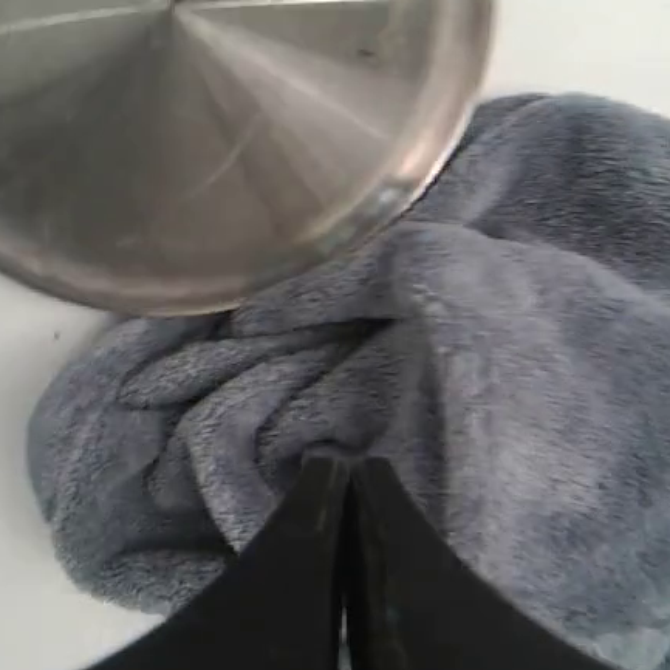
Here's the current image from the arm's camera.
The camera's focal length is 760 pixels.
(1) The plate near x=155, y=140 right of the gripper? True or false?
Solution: false
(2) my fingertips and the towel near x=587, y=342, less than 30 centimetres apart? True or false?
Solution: true
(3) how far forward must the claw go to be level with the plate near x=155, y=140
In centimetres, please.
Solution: 21.6 centimetres
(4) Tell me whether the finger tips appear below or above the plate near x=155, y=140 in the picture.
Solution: below
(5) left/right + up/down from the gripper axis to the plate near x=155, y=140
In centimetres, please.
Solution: 7.2 centimetres to the left; 4.2 centimetres up
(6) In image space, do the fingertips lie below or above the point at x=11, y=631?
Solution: above
